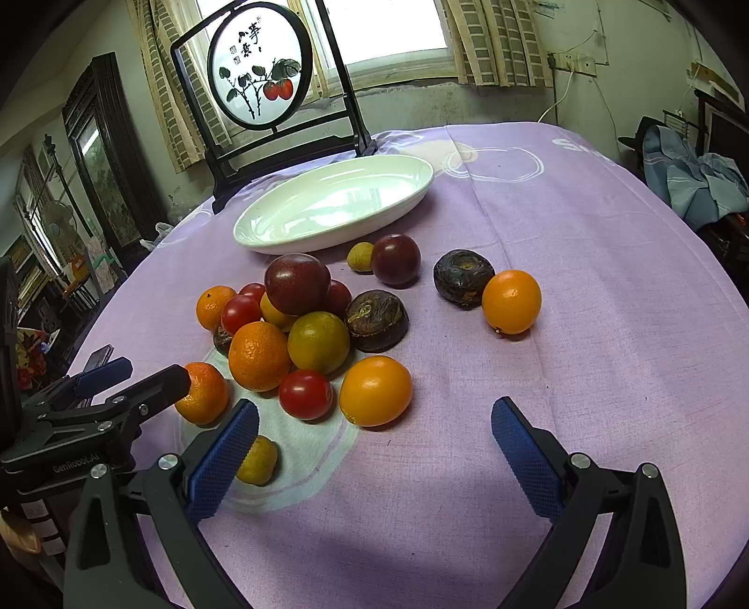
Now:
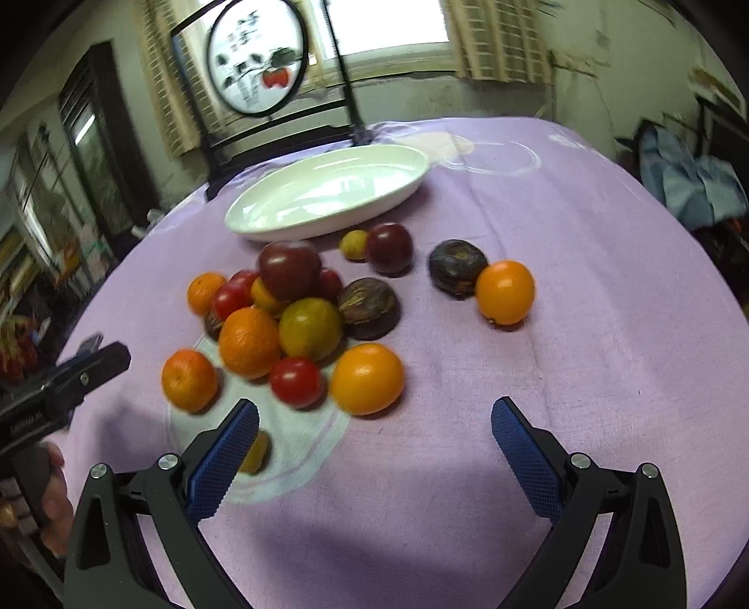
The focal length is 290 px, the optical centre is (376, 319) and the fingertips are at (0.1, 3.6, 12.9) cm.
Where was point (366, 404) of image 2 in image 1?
[375, 415]
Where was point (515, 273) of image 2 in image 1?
[520, 283]
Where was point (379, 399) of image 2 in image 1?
[388, 411]
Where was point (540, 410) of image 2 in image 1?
[547, 419]
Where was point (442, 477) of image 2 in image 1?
[449, 486]
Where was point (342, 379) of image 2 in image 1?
[350, 391]
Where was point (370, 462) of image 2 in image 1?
[379, 472]
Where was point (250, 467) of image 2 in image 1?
[260, 478]
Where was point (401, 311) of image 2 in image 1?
[409, 323]
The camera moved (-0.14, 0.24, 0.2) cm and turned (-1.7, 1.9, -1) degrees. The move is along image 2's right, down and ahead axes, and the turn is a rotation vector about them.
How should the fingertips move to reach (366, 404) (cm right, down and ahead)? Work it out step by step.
In image 1: (375, 415)
Lens distortion: small
With the camera's turn undone = (375, 415) rotated by (1.7, -1.9, 1) degrees = (364, 405)
Parallax in x = 364 − 366 = -2 px, too small to triangulate
Estimated depth ≈ 13.2 cm
Right of the camera = (x − centre x) × depth ÷ focal length = (366 − 376) × 13.2 ÷ 290 = -0.5 cm
Down from the camera = (y − centre y) × depth ÷ focal length = (404 − 319) × 13.2 ÷ 290 = 3.9 cm
From the fingertips = (right, down, depth) − fingertips = (-0.5, 3.9, 13.2) − (0.1, 3.6, 12.9) = (-0.6, 0.3, 0.3) cm
If I closed now, would that point be between the fingertips? yes
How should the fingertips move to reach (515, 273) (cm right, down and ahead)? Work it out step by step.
In image 1: (520, 283)
Lens distortion: small
With the camera's turn undone = (520, 283) rotated by (1.7, -1.9, 1) degrees = (509, 277)
Parallax in x = 509 − 515 = -6 px, too small to triangulate
Estimated depth ≈ 15.0 cm
Right of the camera ≈ 7.9 cm
Down from the camera ≈ -2.6 cm
From the fingertips = (right, down, depth) − fingertips = (7.9, -2.6, 15.0) − (0.1, 3.6, 12.9) = (7.8, -6.2, 2.1) cm
If I closed now, would that point be between the fingertips? no
